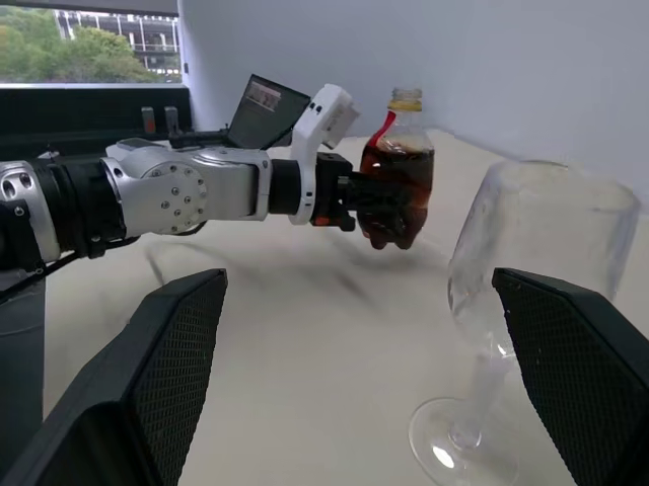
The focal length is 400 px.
[INFO] sensor-to-spot at pixel (x=240, y=215) distance: 33 centimeters.
[INFO] farthest of the spot at pixel (x=285, y=255) and the spot at pixel (x=144, y=392): The spot at pixel (x=285, y=255).
[INFO] distance from camera to the spot at pixel (x=165, y=384): 7 centimeters.
[INFO] the spot at pixel (x=553, y=338) z distance from camera: 8 centimeters.
